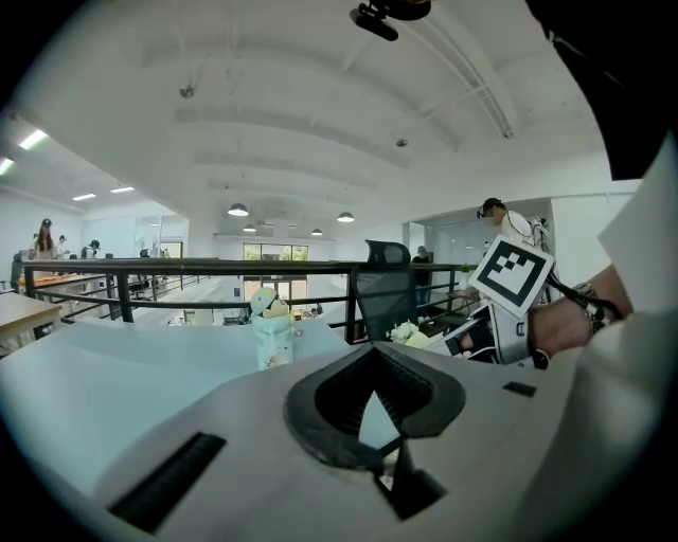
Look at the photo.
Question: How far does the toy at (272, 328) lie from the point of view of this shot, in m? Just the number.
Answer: 0.269

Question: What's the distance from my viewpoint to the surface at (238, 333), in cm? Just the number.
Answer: 51.8

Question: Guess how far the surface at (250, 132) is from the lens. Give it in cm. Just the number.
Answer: 260.7

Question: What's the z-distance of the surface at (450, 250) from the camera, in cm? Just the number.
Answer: 395.7

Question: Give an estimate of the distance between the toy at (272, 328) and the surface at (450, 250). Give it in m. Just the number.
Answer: 5.065

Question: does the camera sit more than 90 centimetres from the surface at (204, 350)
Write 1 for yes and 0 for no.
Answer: 0

